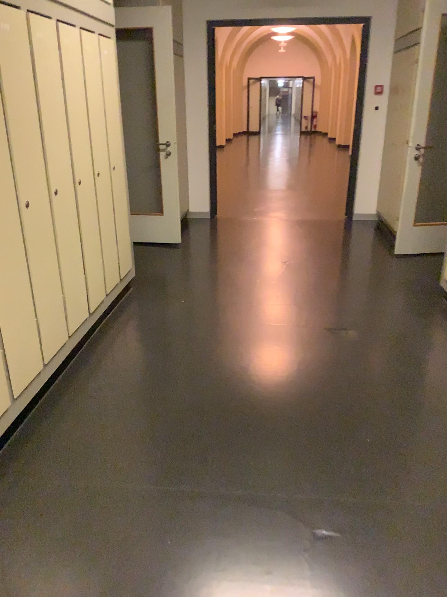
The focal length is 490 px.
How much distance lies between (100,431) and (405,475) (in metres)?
1.31

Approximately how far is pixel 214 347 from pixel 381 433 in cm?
113

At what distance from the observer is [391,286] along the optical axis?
390 cm

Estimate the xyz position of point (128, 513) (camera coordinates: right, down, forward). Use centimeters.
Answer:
(-34, 80, 180)

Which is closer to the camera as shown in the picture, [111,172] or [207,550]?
[207,550]

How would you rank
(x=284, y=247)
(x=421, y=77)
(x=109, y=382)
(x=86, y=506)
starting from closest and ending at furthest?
(x=86, y=506) → (x=109, y=382) → (x=421, y=77) → (x=284, y=247)

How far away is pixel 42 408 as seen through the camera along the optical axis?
2.38 m

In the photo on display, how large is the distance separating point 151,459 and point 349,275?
8.65ft

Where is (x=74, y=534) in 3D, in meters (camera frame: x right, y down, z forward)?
(-0.51, 0.84, 1.71)

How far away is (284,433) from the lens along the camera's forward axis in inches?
87.7

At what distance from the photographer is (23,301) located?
86.3 inches

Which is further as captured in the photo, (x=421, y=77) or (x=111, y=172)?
(x=421, y=77)

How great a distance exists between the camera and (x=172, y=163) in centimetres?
488

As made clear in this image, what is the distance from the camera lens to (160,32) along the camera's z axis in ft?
14.6

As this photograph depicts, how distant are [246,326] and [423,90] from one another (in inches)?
104

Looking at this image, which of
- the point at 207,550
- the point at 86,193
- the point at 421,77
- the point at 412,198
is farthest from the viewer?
the point at 412,198

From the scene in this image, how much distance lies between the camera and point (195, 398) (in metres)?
2.49

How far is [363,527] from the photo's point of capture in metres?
1.73

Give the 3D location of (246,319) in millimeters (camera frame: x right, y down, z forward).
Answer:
(165, 187, 3359)

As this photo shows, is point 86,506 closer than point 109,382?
Yes

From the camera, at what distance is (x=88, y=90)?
2.84 m

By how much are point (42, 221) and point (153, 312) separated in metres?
1.31

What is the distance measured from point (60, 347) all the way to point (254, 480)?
1251 millimetres
